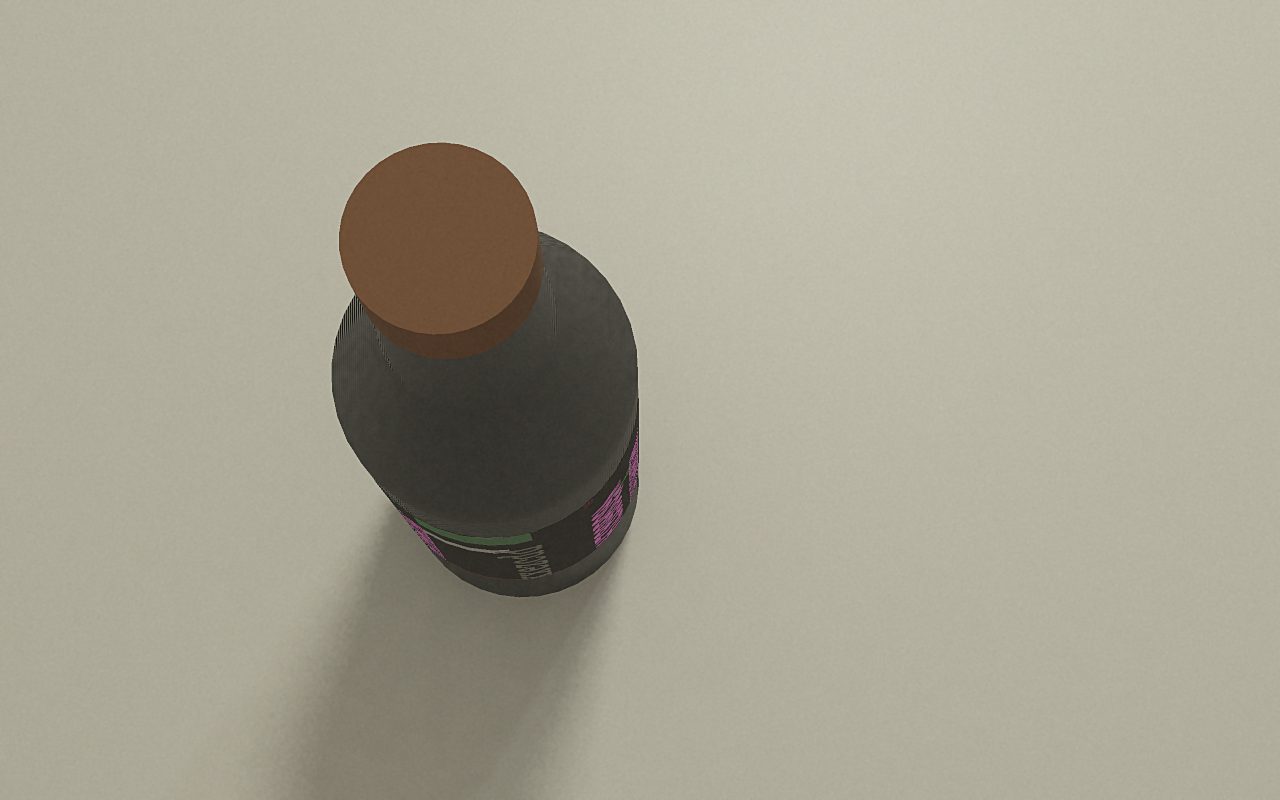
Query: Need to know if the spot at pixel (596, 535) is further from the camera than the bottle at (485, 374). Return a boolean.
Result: True
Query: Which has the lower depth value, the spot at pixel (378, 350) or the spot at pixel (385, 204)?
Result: The spot at pixel (385, 204).
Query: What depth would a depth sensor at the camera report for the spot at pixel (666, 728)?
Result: 20.5 in.
